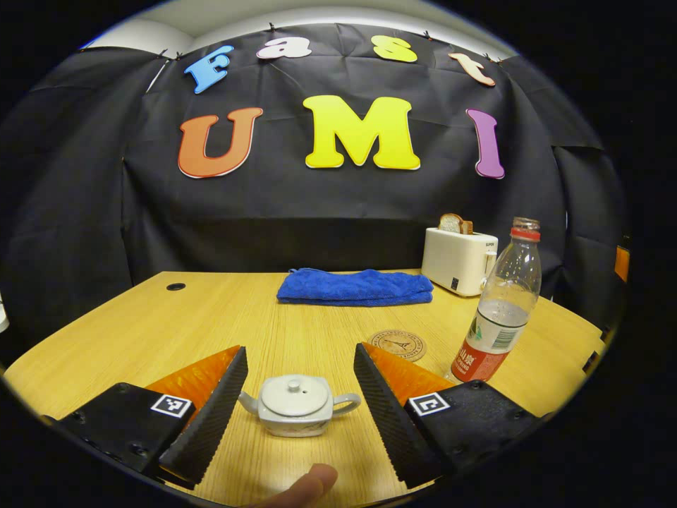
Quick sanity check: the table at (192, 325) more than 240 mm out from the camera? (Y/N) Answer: Y
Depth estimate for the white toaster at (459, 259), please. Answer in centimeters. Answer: 48.3 cm
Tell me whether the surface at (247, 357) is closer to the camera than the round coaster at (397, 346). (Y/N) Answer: Y
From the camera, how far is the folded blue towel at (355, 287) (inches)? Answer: 18.6 in
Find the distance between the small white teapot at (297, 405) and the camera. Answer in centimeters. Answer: 12.4 cm
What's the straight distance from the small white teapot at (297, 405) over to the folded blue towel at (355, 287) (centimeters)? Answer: 35.7 cm
